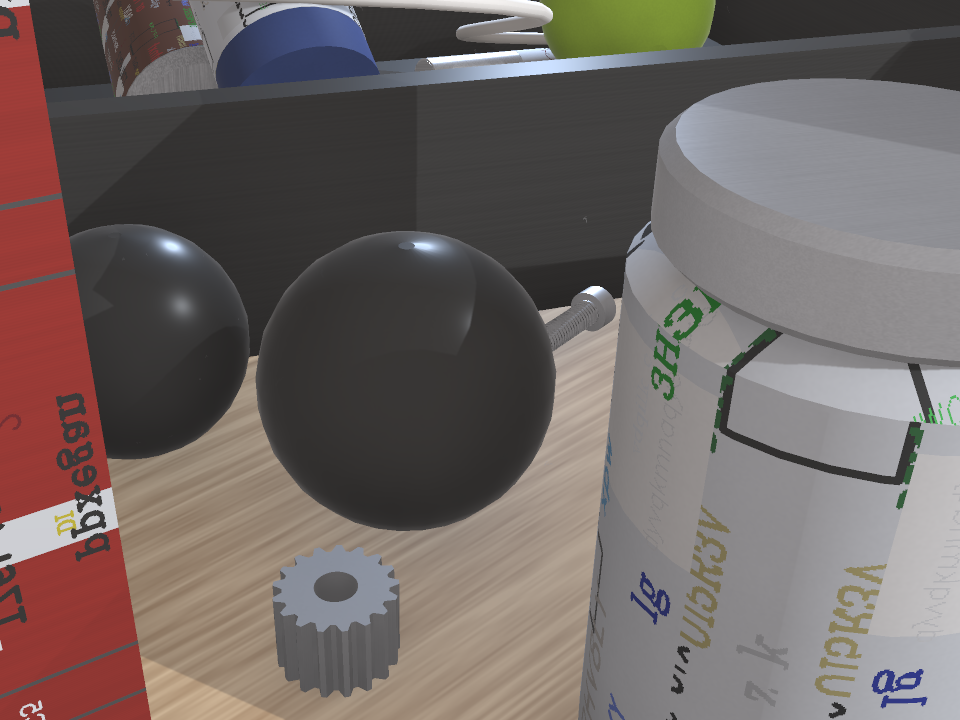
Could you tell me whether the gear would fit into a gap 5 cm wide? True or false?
true
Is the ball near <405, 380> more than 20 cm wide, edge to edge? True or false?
false
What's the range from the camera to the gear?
22 cm
